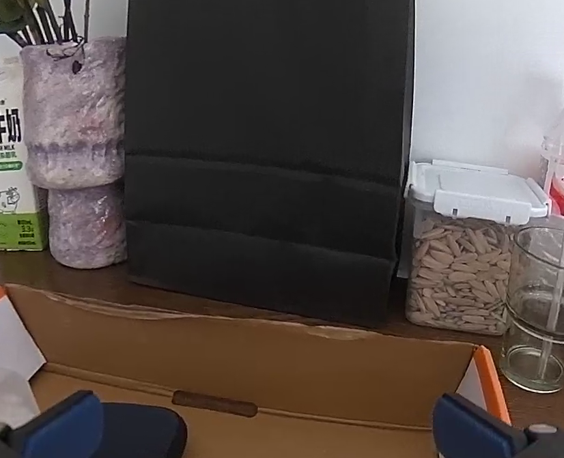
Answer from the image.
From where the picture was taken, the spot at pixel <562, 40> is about 41 cm away.
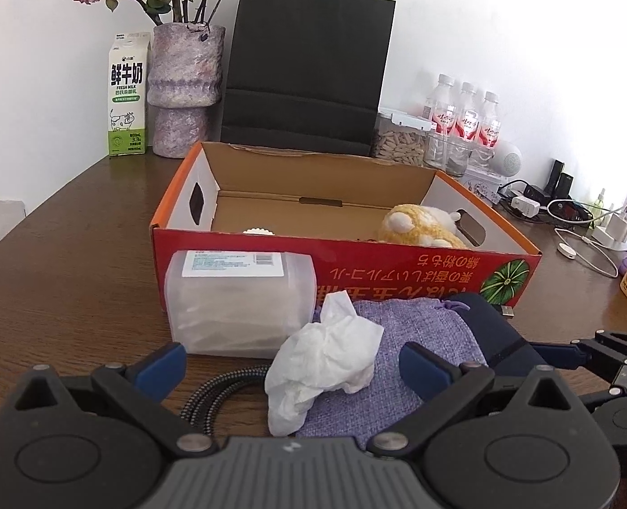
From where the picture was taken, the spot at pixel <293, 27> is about 45 cm away.
